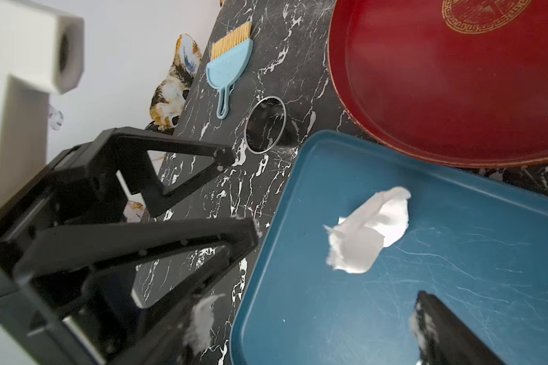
Lining my fingers up with the red plate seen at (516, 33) takes a sideways move of 16.9 cm right.
In the pointing direction, the distance still to close between the jaws and the red plate is 17.8 cm.
As shown by the wrist cam, the gripper reaches the red plate in aim by moving up.
